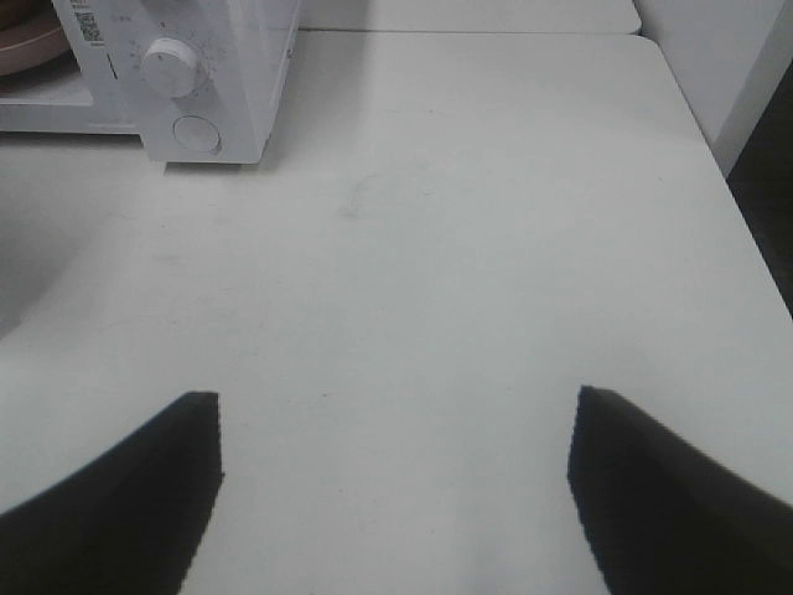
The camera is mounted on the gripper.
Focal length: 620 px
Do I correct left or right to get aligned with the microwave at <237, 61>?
Easy: left.
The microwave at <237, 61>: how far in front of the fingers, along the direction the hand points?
Close to 14.5 inches.
